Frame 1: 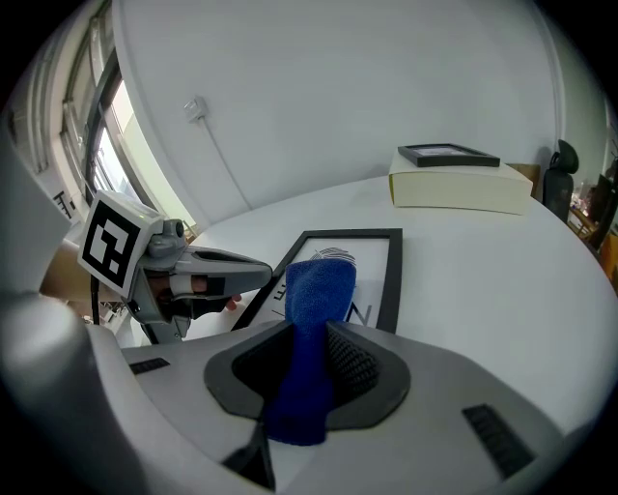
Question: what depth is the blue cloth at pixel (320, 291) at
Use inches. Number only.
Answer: 4.4

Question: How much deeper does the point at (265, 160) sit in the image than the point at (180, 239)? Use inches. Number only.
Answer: 14.3

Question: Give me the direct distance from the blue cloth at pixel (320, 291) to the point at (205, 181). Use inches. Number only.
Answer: 29.3

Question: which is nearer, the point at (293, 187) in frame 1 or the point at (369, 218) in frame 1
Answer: point at (369, 218) in frame 1

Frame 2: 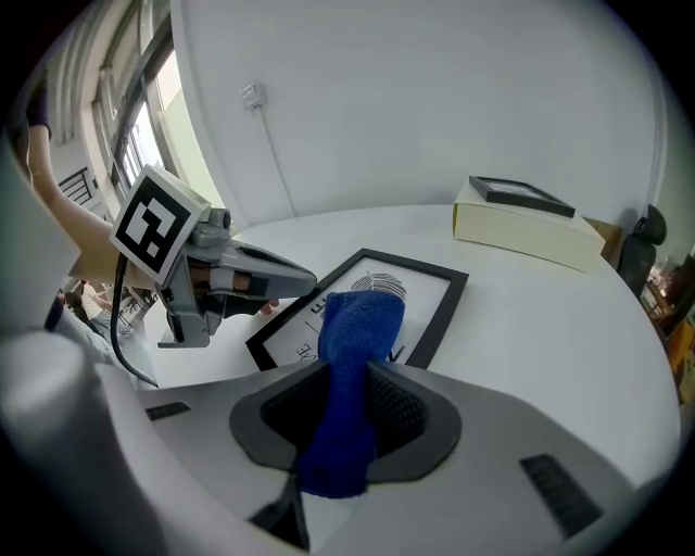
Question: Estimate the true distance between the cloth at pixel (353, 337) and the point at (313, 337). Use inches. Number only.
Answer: 2.4

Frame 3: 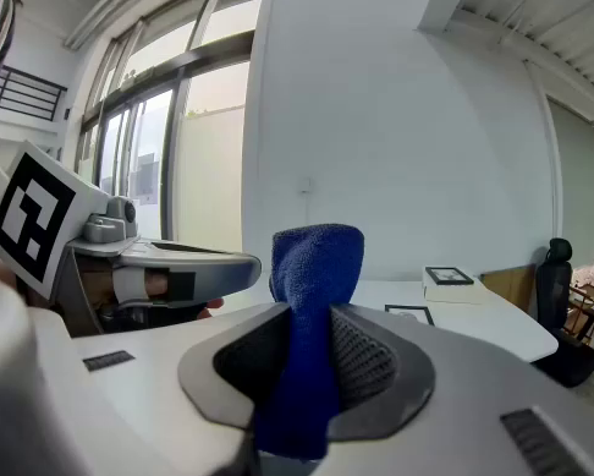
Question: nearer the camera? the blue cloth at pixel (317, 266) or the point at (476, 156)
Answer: blue cloth at pixel (317, 266)

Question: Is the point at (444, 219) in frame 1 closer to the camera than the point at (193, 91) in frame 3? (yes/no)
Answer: yes

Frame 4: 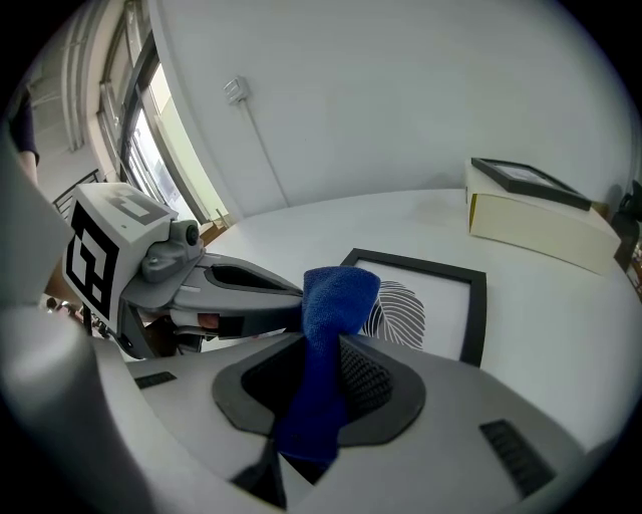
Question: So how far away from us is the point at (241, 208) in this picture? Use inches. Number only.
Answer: 27.1

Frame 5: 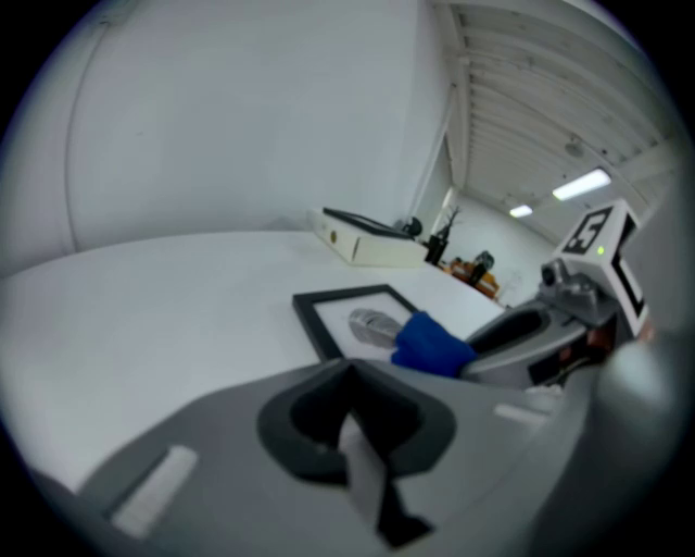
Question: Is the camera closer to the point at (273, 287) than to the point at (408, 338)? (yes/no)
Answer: no

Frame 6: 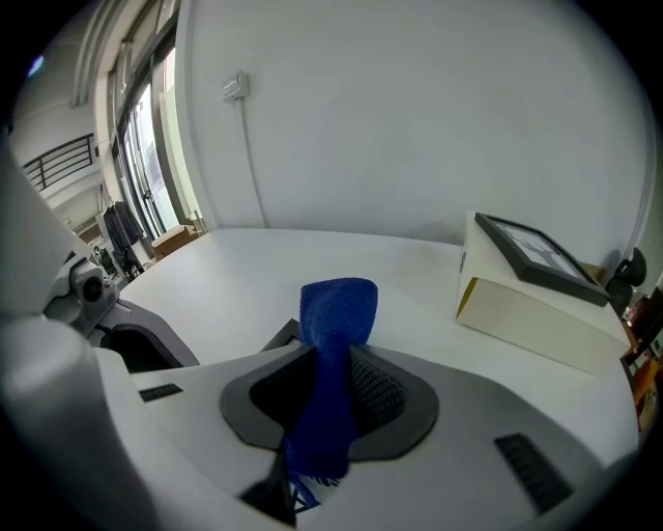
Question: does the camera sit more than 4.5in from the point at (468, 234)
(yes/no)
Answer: yes

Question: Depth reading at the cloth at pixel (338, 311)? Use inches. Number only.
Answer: 4.4

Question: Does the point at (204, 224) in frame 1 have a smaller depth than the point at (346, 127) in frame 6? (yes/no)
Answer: no

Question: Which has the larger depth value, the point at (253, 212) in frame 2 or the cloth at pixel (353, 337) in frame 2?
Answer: point at (253, 212) in frame 2

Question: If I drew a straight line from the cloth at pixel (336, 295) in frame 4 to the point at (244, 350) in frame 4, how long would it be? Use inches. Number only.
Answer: 2.9

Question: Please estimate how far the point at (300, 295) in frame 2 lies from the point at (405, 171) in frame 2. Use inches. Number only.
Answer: 19.8

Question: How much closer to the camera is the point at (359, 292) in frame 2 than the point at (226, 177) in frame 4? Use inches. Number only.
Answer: 18.2

